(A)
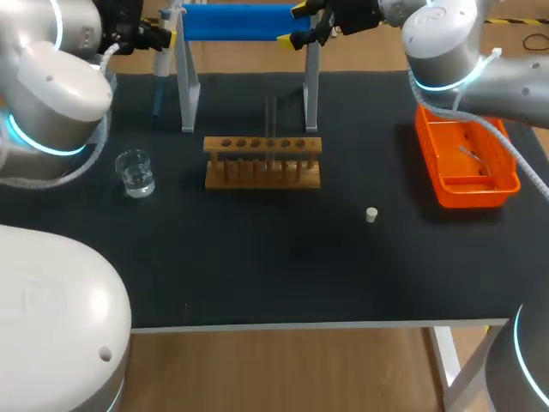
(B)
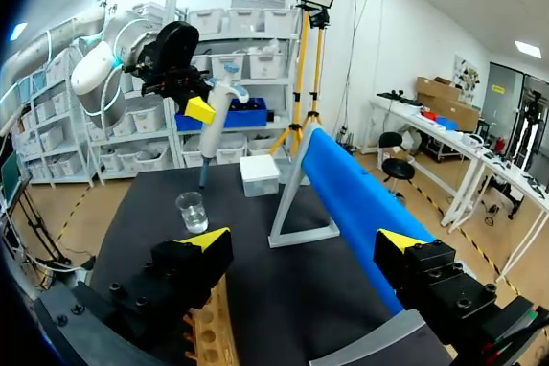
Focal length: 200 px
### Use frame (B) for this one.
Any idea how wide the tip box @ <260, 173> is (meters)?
0.108 meters

